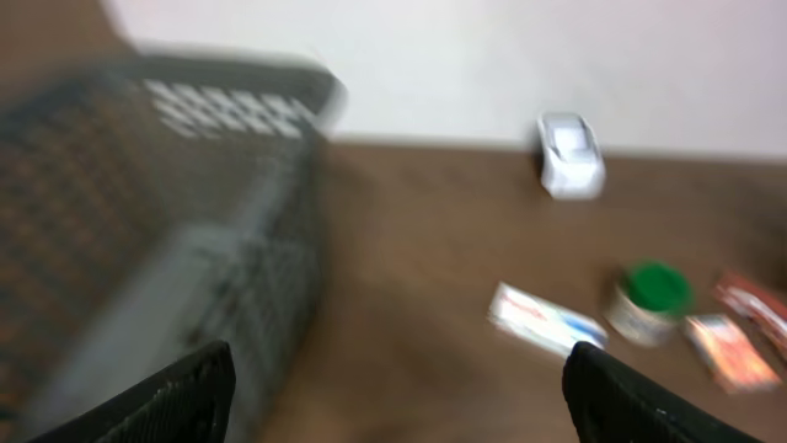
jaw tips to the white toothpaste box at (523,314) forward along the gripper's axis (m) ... 0.323
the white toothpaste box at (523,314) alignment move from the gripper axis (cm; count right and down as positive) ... (15.7, 24.9)
